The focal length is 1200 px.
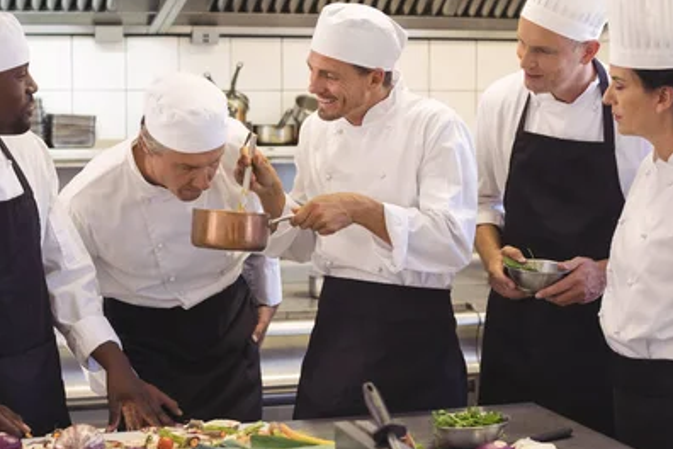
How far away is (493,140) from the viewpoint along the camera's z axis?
128 inches

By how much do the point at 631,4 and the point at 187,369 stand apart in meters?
1.47

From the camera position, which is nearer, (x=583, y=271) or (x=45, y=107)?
(x=583, y=271)

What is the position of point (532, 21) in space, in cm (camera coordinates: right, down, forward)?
(50, -52, 303)

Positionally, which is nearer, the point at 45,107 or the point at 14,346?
the point at 14,346

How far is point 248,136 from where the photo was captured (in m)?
3.05

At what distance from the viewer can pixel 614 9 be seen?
2.65 meters

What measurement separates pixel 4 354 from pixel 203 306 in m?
0.70

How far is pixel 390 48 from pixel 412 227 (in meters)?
0.48

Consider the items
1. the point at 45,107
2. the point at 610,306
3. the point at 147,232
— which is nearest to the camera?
the point at 610,306

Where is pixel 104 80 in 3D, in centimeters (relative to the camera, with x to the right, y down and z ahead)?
(-91, -56, 468)

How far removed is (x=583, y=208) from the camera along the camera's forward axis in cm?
300

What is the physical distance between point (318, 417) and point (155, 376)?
0.50m

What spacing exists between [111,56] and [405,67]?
1208mm

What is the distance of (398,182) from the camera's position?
9.82 ft

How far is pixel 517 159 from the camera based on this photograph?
124 inches

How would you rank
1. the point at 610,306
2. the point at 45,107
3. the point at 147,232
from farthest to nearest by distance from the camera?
the point at 45,107 > the point at 147,232 > the point at 610,306

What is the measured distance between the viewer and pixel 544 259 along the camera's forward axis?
119 inches

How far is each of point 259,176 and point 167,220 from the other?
0.31 m

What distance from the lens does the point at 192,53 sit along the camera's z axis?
15.6 ft

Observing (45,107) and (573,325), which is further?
(45,107)

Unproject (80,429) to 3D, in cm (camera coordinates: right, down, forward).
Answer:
(-48, 38, 223)

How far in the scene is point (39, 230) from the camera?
9.07 ft
